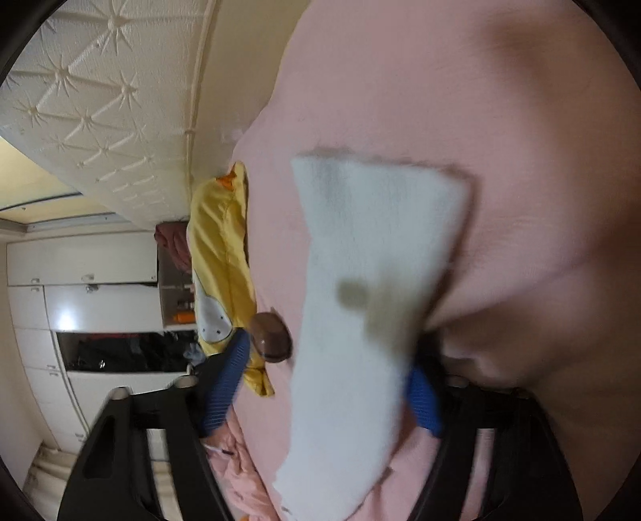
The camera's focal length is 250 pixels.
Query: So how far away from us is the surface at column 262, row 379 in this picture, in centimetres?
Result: Close to 40.8 centimetres.
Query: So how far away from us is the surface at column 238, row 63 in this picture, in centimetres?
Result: Close to 18.6 centimetres.
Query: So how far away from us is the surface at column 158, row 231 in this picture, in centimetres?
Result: Close to 106.2 centimetres.
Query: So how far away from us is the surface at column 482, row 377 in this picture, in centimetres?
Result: Close to 7.3 centimetres.
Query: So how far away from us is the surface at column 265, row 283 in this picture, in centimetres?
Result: Close to 31.4 centimetres.
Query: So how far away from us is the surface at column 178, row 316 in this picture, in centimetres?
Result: Close to 149.6 centimetres.
